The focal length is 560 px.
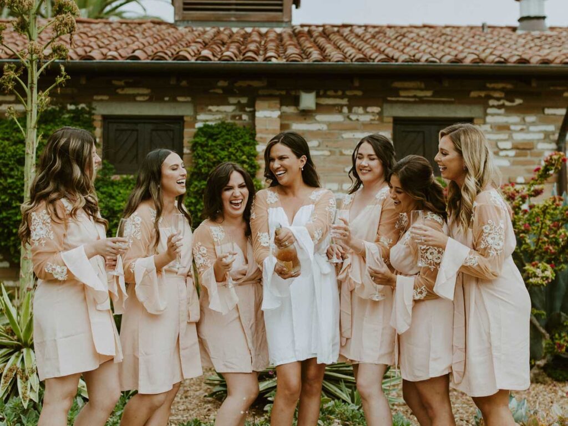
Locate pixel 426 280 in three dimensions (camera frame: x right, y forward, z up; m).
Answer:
(0.83, 3.28, -0.39)

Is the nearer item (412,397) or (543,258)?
(412,397)

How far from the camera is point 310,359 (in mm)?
3605

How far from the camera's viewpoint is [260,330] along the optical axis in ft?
12.3

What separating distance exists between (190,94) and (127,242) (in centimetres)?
624

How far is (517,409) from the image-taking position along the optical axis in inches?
159

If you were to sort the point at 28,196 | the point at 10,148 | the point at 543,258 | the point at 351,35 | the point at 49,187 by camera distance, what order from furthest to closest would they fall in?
the point at 351,35 > the point at 10,148 > the point at 543,258 > the point at 28,196 > the point at 49,187

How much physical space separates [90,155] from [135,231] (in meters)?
0.56

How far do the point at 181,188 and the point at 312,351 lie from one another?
135 cm

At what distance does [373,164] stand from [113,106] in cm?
638

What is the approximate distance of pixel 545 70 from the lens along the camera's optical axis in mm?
8516

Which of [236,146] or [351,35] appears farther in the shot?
[351,35]

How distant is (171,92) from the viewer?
901 centimetres

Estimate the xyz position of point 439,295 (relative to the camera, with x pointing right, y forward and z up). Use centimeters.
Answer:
(90, 327, -48)

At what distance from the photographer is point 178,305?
3596mm

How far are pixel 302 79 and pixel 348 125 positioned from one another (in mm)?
1034

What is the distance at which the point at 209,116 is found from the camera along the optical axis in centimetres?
901

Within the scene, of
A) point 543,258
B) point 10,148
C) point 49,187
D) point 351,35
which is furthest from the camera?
point 351,35

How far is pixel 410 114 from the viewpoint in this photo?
29.7ft

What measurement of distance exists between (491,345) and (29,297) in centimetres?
387

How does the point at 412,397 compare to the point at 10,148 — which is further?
the point at 10,148

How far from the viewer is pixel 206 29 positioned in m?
11.2

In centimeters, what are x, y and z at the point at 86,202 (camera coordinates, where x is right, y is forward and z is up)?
(-117, 333, 6)
